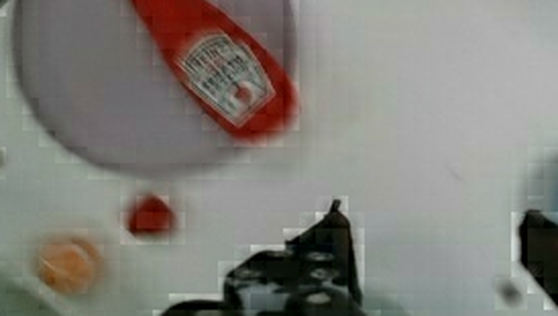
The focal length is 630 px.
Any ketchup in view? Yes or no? yes
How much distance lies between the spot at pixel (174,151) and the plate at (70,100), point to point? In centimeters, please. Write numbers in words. ten centimetres
